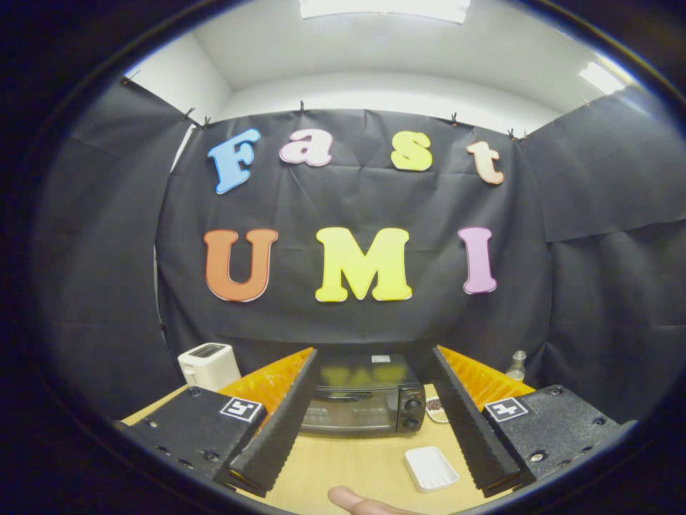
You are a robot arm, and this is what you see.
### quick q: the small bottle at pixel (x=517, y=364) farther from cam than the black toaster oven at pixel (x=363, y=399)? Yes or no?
yes

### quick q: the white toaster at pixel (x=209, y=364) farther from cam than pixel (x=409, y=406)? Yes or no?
yes

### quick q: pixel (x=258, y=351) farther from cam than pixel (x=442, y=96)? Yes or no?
no

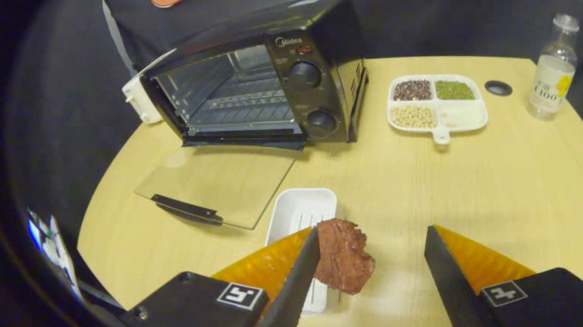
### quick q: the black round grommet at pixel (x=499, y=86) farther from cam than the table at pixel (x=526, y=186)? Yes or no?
yes

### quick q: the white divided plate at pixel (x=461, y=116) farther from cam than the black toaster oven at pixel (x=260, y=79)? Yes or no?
no

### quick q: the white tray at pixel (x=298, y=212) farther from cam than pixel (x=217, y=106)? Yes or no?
no

